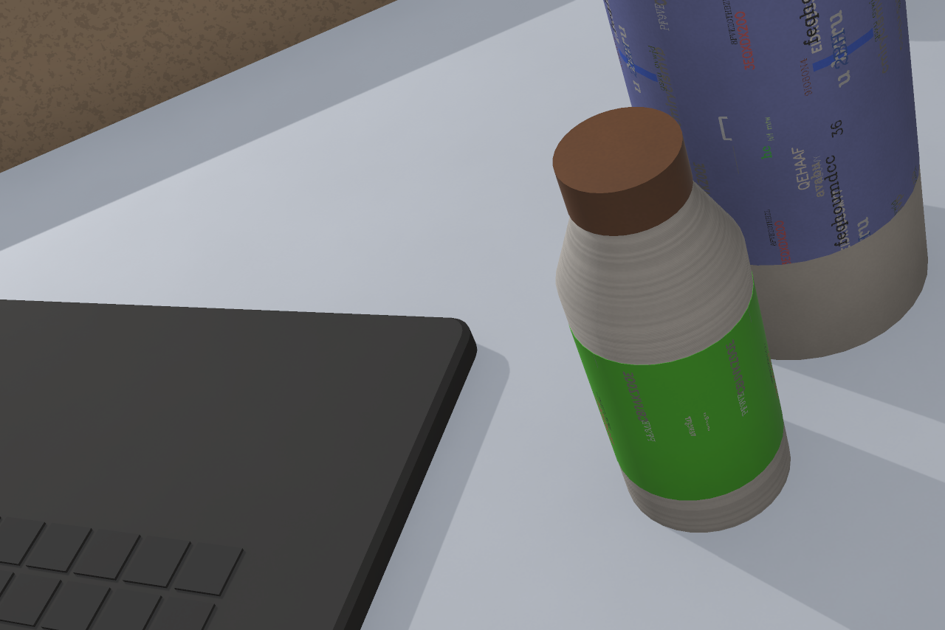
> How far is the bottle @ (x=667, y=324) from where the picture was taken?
Around 30.9cm
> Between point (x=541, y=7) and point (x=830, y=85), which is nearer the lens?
Point (x=830, y=85)
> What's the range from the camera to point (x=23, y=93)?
Around 59.4cm
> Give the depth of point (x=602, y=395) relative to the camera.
Around 34.1cm
